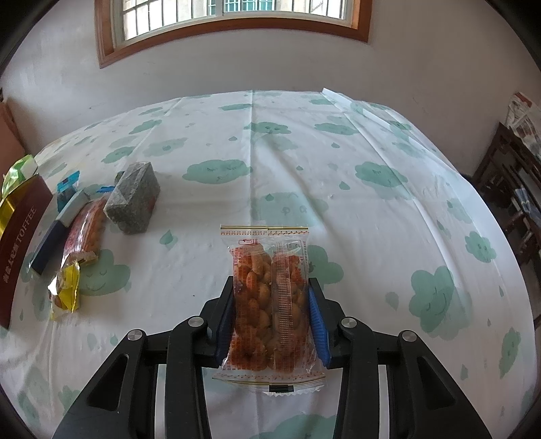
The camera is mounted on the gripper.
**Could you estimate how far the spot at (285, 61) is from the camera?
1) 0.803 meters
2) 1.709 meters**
1

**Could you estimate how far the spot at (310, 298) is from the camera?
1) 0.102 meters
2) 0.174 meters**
1

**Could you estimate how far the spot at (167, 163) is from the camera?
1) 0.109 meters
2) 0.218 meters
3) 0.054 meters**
2

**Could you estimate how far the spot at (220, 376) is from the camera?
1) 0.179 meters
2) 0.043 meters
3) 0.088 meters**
3

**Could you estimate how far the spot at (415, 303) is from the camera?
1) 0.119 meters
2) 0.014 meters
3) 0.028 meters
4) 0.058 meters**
1

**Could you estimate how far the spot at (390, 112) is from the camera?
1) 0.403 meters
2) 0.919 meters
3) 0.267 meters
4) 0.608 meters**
1

